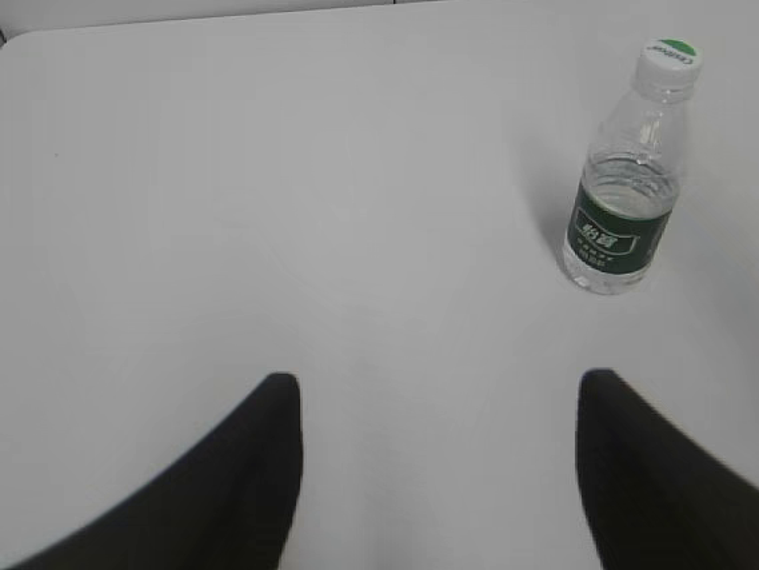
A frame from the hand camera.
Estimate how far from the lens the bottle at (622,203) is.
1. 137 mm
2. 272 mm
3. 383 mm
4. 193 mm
3. 383 mm
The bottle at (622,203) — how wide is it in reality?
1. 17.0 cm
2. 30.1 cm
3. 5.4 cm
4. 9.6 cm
3. 5.4 cm
